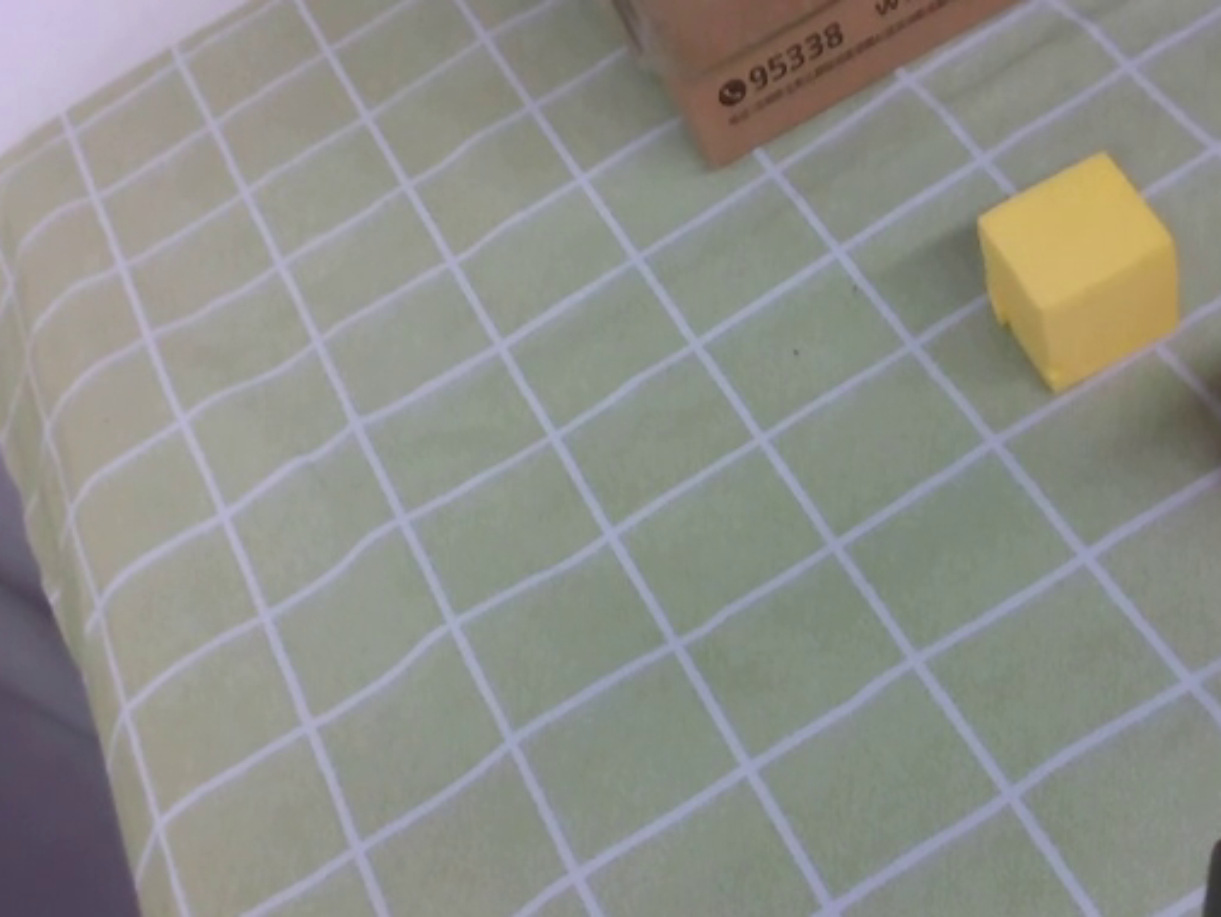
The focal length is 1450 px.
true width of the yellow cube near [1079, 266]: 4.9 centimeters
